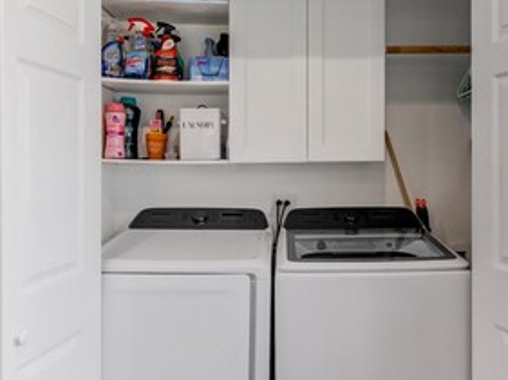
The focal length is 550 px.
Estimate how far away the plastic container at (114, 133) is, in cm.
231.4
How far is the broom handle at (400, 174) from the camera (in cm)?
257.0
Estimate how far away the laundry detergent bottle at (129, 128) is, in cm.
242.2
